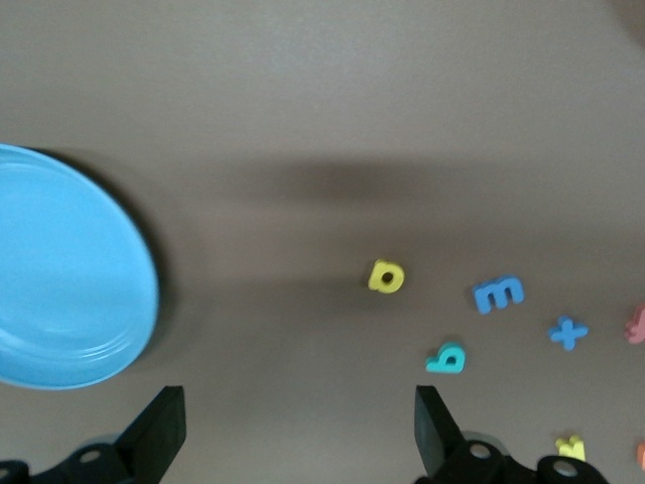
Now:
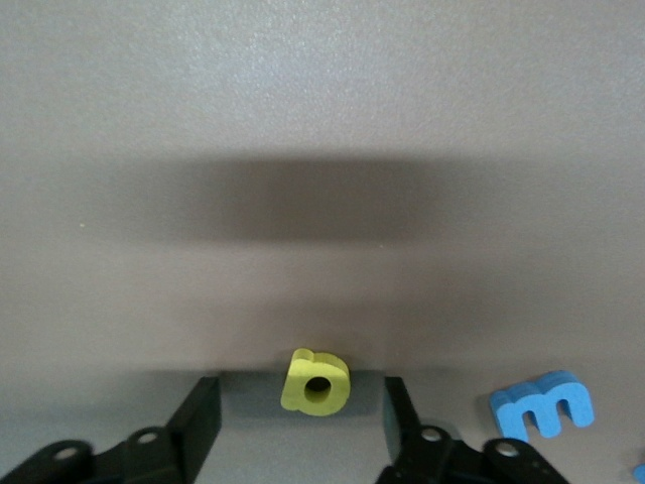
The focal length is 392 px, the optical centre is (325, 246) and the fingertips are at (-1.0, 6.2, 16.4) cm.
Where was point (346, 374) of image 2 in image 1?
[401, 271]
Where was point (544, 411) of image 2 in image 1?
[498, 294]
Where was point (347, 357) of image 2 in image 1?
[401, 263]
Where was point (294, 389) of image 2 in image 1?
[376, 279]
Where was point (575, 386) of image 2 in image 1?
[514, 280]
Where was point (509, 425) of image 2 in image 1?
[480, 300]
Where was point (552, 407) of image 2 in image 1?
[502, 291]
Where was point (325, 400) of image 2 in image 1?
[390, 284]
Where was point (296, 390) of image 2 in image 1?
[377, 279]
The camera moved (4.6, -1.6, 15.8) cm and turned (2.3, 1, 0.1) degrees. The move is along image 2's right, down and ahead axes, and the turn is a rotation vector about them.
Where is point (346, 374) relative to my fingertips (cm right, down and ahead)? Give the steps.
Same point in image 1: (401, 271)
Lens distortion: small
With the camera's turn undone = (401, 271) rotated by (-2.3, -1, -0.1) degrees = (394, 287)
Shift in y = 287 - 374 = -87 px
Pixels from centre = 287 - 246 = 41 px
Depth = (focal length · move down - pixels from centre · move ahead) / shift = (392 · (-1.6) - 41 · 15.8) / (-87) = (-627.2 - 647.8) / (-87) = -1275 / (-87) = 14.7 cm
Right of the camera = (x - centre x) · depth / focal length = (346 - 325) · 14.7 / 392 = 0.8 cm
Down from the camera = (y - centre y) · depth / focal length = (374 - 246) · 14.7 / 392 = 4.8 cm
Offset = (right, down, depth) - fingertips = (0.8, 4.8, 14.7) - (-1.0, 6.2, 16.4) = (1.8, -1.4, -1.7) cm
If I closed now, would that point be between the fingertips? maybe
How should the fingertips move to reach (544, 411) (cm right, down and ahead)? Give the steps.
Same point in image 1: (498, 294)
Lens distortion: small
With the camera's turn undone = (498, 294) rotated by (-2.3, -1, -0.1) degrees = (491, 309)
Shift in y = 309 - 411 = -102 px
Pixels from centre = 309 - 246 = 63 px
Depth = (focal length · move down - pixels from centre · move ahead) / shift = (392 · (-1.6) - 63 · 15.8) / (-102) = (-627.2 - 995.4) / (-102) = -1622.6 / (-102) = 15.9 cm
Right of the camera ≈ 9.0 cm
Down from the camera ≈ 6.8 cm
Offset = (right, down, depth) - fingertips = (9.0, 6.8, 15.9) - (-1.0, 6.2, 16.4) = (10.0, 0.6, -0.5) cm
If I closed now, would that point be between the fingertips? no
